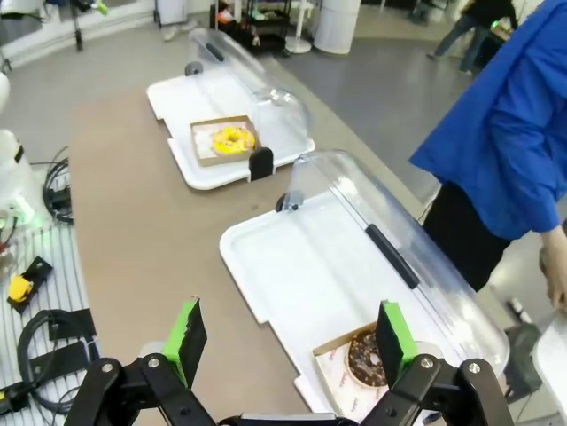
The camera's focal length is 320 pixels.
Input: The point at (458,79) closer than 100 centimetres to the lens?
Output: No
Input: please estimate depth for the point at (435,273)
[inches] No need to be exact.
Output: About 14 inches from the camera.
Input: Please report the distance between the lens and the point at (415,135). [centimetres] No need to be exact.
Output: The depth is 241 centimetres.
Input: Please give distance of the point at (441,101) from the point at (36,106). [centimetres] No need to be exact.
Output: It's about 385 centimetres.
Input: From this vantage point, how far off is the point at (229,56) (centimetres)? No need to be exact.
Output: 61 centimetres or so.
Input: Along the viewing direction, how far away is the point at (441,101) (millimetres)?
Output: 2858 millimetres or so.
